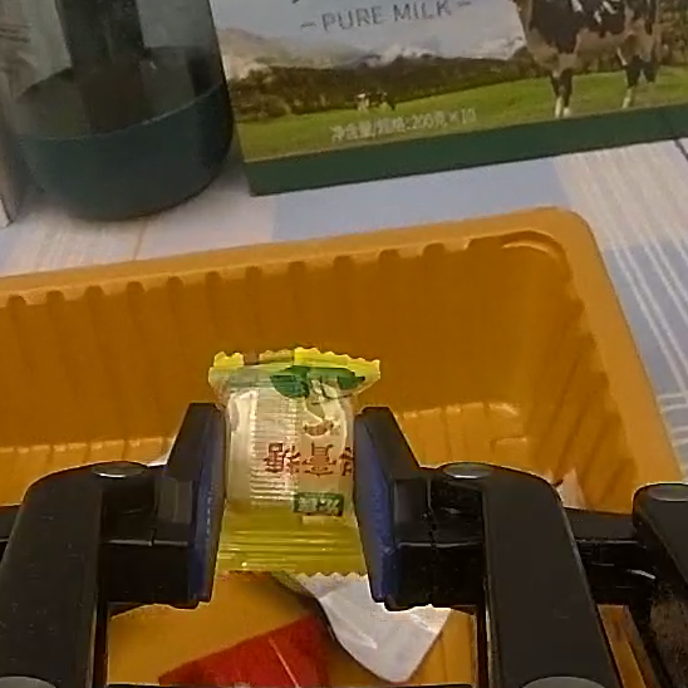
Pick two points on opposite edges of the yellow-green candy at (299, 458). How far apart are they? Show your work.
Actual span: about 3.7 cm
Endpoints: (291, 347), (309, 575)
Span in pixels = sqrt((309 - 291)^2 + (575 - 347)^2) = 229 px
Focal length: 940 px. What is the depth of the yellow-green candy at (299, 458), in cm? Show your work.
Distance from the camera = focal length * actual span / span in pixels = 940 * 3.7 / 229 = 15.2 cm
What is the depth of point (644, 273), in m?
0.39
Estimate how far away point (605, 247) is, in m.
0.41
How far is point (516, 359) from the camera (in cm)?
32.1
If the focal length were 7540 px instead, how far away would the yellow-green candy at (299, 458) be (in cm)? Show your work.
Distance from the camera = focal length * actual span / span in pixels = 7540 * 3.7 / 229 = 121.8 cm
